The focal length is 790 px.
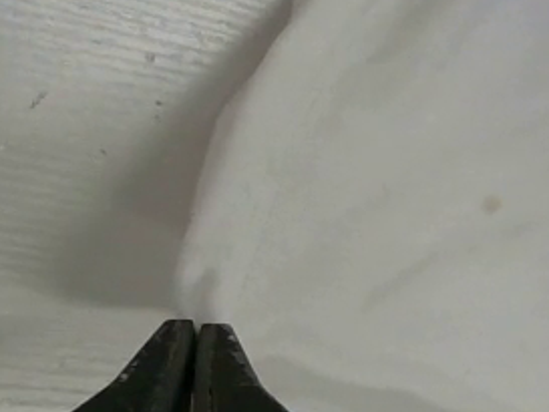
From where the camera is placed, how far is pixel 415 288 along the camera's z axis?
0.235 metres

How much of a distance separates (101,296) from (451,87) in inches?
4.63

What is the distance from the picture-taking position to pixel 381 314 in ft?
0.752

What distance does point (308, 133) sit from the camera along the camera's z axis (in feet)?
0.685

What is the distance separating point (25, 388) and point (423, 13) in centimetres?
14.6

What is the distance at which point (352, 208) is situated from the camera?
0.718ft

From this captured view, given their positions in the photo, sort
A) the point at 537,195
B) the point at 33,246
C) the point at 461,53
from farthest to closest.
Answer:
the point at 537,195, the point at 461,53, the point at 33,246

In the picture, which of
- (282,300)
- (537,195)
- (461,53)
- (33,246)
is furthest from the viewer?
(537,195)

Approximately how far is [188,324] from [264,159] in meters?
0.071

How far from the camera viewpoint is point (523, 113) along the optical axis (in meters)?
0.250

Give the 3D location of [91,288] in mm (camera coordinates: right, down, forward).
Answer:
(-44, 20, 184)

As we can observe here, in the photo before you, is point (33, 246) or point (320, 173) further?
point (320, 173)

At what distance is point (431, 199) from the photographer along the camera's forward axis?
234 mm

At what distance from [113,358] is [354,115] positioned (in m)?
0.091

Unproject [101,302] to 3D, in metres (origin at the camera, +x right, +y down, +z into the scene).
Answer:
(-0.042, 0.023, 0.186)

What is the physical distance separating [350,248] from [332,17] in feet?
0.204

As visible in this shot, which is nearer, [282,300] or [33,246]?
[33,246]

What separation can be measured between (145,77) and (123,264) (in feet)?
0.147

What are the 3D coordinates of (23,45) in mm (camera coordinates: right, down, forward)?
(-55, -35, 170)

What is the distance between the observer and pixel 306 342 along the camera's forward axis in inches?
8.52

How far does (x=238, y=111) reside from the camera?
7.79 inches

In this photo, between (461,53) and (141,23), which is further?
(461,53)

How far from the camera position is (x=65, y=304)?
0.595 ft
